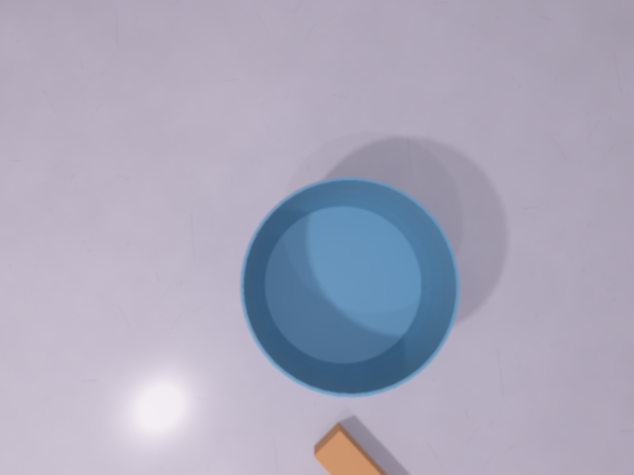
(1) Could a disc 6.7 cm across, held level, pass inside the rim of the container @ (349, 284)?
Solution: Yes.
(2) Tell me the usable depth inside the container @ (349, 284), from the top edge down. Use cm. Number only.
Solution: 6.8
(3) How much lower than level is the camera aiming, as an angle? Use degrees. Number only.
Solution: 85
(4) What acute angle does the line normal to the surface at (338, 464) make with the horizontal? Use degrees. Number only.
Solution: 90
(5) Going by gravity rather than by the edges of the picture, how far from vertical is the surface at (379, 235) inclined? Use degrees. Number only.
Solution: 90
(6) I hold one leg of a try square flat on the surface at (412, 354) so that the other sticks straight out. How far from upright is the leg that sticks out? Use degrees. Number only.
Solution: 87
